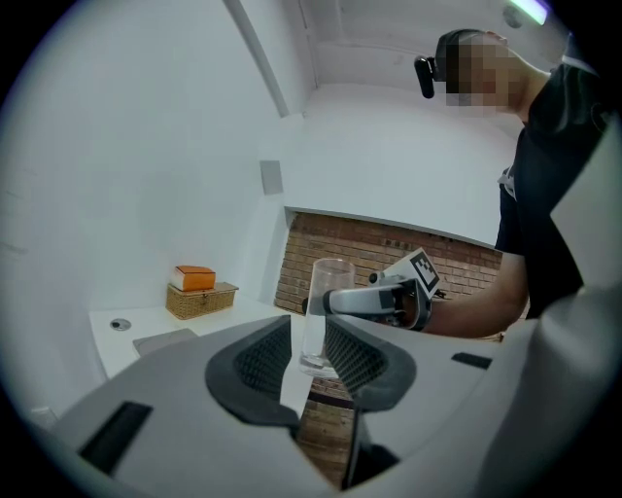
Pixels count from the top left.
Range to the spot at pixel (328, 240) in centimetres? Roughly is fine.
104 cm
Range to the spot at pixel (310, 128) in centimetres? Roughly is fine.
104 cm
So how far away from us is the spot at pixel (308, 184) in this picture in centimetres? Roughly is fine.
96 cm
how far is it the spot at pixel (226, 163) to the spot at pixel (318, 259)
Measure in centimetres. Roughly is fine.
80 cm
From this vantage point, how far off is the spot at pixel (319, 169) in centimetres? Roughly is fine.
97 cm
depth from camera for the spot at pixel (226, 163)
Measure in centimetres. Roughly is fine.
61 cm
